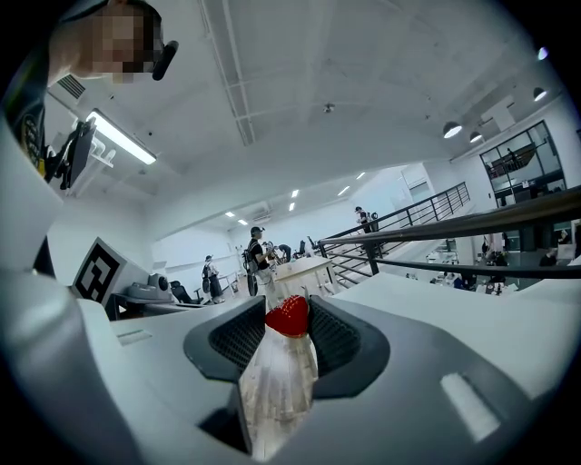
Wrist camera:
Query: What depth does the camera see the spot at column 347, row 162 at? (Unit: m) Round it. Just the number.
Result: 2.84
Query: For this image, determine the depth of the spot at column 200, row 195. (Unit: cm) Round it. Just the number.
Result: 255
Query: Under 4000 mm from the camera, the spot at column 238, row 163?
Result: yep
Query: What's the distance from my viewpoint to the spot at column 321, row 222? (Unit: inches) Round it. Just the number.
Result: 234
